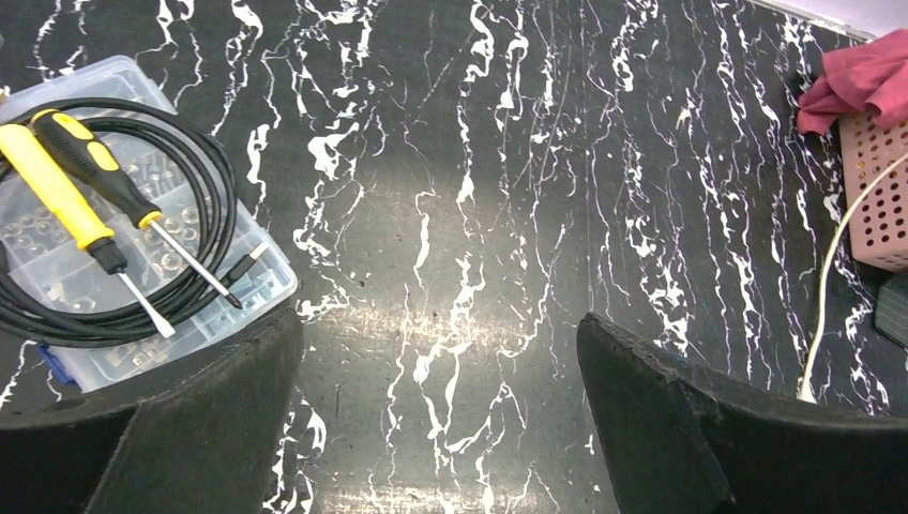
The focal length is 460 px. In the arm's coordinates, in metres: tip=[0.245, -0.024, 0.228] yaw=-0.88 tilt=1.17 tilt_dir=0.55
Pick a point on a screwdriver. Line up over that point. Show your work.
Screwdriver: pixel (74, 147)
Going straight down, the gripper lands at: (351, 357)
Error right in the picture ≈ -0.171 m
Error up in the picture ≈ 0.108 m
Picture right, in the arm's axes = (cos(yaw), sin(yaw)) = (cos(-0.88), sin(-0.88)) = (0.637, -0.771)
Picture up, in the arm's axes = (-sin(yaw), cos(yaw)) = (0.771, 0.637)
Move = error right × picture right + error up × picture up = -0.171 × (0.637, -0.771) + 0.108 × (0.771, 0.637) = (-0.026, 0.201) m
Target = tip + move = (0.245, -0.024) + (-0.026, 0.201) = (0.219, 0.177) m
Length of the move = √((-0.026)² + 0.201²) = 0.203 m
Lined up before the move (within 0.02 m)? 0.203 ≥ 0.02, so no
